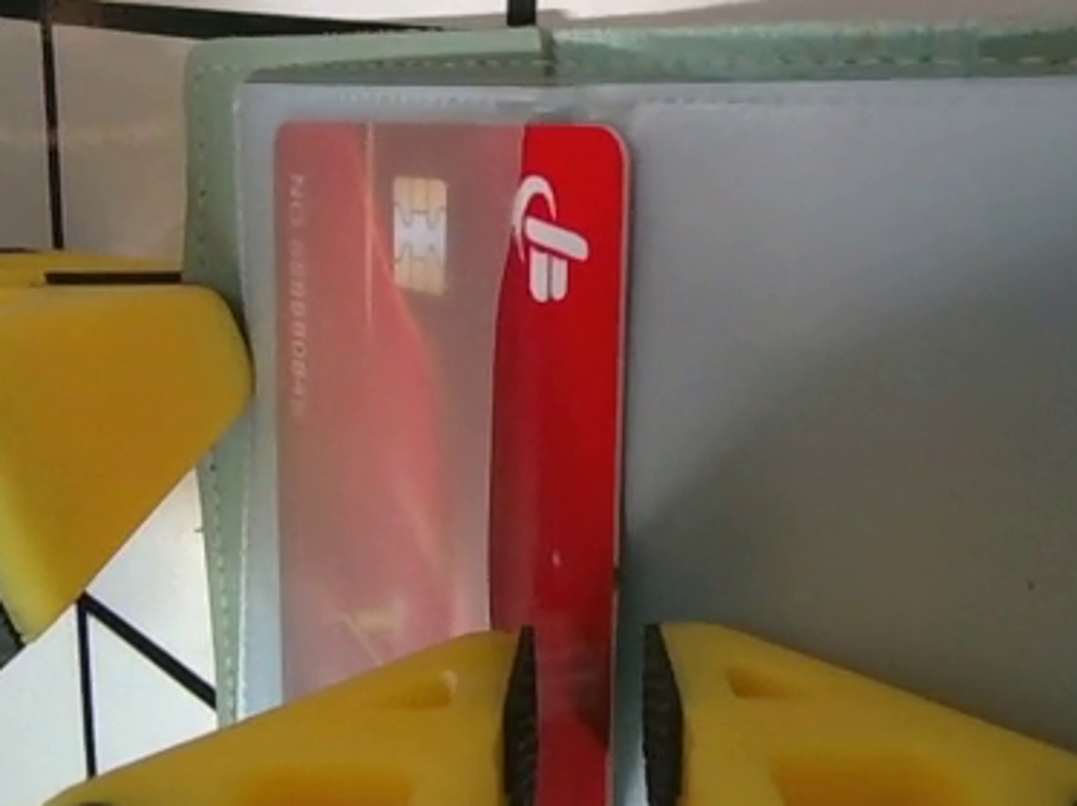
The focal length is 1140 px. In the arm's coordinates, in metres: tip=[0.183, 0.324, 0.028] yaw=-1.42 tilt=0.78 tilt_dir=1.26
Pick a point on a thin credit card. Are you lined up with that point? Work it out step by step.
Thin credit card: pixel (447, 378)
Going straight down, the gripper lands at: (609, 677)
Gap right in the image ~ -0.021 m
Gap up in the image ~ 0.022 m
Image right, in the arm's axes = (cos(yaw), sin(yaw)) = (cos(-1.42), sin(-1.42)) = (0.150, -0.989)
Image up, in the arm's axes = (-sin(yaw), cos(yaw)) = (0.989, 0.150)
Move = gap right * image right + gap up * image up = -0.021 * (0.150, -0.989) + 0.022 * (0.989, 0.150) = (0.019, 0.024) m
Goal = tip + move = (0.183, 0.324) + (0.019, 0.024) = (0.202, 0.348) m
Distance to move = sqrt(0.019**2 + 0.024**2) = 0.031 m
Lined up (within 0.02 m)? 0.031 >= 0.02, so no
